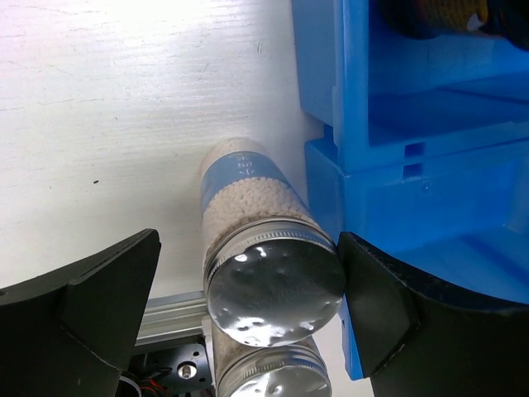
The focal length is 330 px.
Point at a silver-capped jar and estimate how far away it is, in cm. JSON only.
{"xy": [274, 277], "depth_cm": 12.6}
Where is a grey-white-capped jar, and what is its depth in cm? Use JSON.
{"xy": [291, 370], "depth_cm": 15.1}
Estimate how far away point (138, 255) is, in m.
0.13
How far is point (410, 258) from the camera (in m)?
0.31
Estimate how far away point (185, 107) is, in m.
0.24
